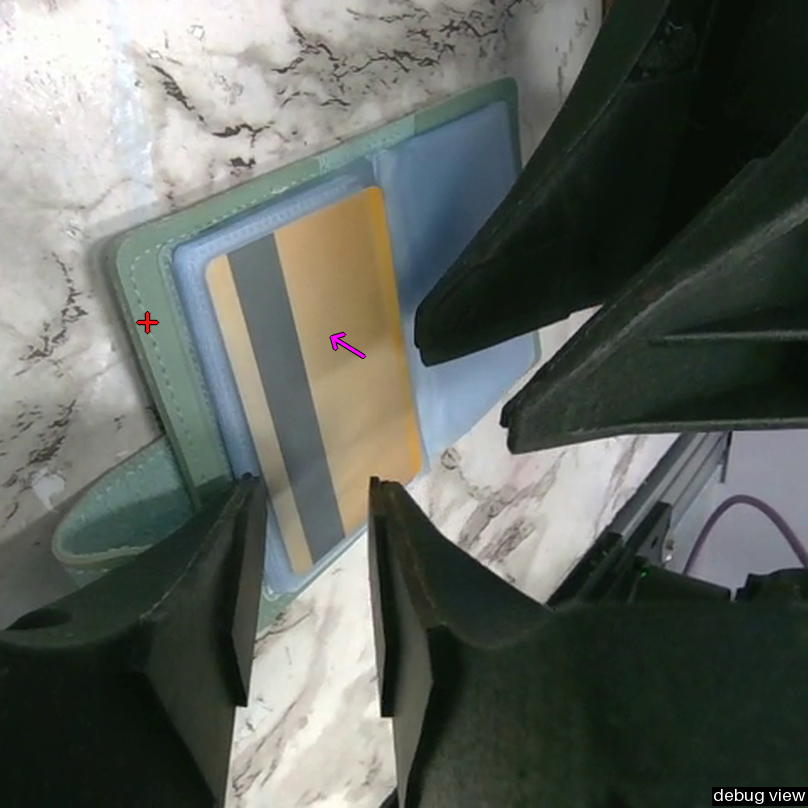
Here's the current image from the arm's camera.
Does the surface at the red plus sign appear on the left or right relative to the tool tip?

Left.

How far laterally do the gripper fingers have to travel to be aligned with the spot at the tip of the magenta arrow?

0.4 cm to the right.

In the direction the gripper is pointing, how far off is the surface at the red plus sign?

1.2 cm.

